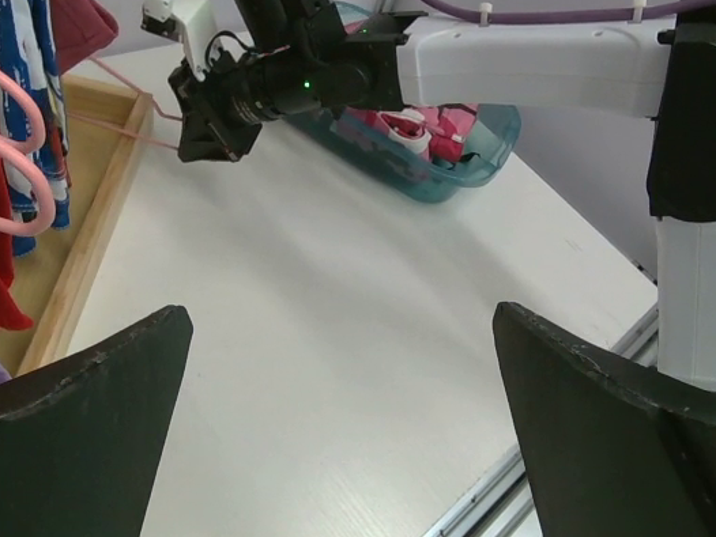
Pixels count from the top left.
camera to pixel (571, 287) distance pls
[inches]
The depth of pixel (571, 287) is 28.1 inches.

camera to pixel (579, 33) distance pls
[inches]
The depth of pixel (579, 33) is 13.7 inches.

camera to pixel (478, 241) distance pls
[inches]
The depth of pixel (478, 241) is 28.0 inches.

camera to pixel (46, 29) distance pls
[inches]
The depth of pixel (46, 29) is 13.0 inches.

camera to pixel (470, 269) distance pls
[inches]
The depth of pixel (470, 269) is 26.7 inches.

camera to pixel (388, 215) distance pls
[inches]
The depth of pixel (388, 215) is 27.1 inches.

